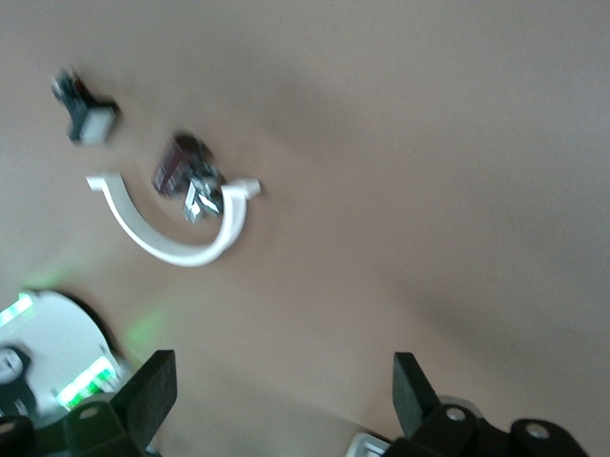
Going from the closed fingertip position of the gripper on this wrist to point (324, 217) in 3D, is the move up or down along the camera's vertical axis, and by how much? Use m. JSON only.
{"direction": "up", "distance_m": 0.076}

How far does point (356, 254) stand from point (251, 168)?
0.126 metres

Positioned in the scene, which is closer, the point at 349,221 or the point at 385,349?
the point at 349,221

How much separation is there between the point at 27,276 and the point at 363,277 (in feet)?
1.745

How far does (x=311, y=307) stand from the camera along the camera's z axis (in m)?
0.391

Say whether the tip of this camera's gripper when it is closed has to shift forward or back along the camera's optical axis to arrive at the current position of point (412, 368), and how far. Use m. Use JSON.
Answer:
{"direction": "back", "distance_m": 0.031}

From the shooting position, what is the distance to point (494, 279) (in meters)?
0.307

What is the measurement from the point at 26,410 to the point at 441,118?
0.577 m

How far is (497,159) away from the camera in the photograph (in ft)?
0.875

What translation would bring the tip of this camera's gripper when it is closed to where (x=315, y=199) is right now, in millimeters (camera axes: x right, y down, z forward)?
(17, -92, 168)

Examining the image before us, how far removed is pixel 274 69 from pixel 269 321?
266mm

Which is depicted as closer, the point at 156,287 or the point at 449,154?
the point at 449,154

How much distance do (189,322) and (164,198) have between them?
0.171 meters

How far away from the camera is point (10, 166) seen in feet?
1.517

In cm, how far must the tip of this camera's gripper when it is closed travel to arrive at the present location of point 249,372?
34.2

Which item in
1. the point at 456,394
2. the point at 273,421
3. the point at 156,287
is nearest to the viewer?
the point at 456,394

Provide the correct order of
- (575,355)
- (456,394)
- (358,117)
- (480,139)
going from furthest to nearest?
(456,394)
(575,355)
(358,117)
(480,139)

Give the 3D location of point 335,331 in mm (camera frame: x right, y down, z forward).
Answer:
(29, 106, 394)

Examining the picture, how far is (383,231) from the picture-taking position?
1.060 ft

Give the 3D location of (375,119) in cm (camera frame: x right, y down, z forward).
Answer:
(5.2, -8.7, 28.4)

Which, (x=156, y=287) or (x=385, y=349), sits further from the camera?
(x=156, y=287)

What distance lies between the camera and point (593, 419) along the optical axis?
1.090 feet

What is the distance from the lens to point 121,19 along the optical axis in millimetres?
321

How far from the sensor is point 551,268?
0.941 feet

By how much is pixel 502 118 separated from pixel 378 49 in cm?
9.9

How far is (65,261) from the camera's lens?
0.512m

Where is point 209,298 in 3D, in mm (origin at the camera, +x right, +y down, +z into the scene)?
(-118, 79, 441)
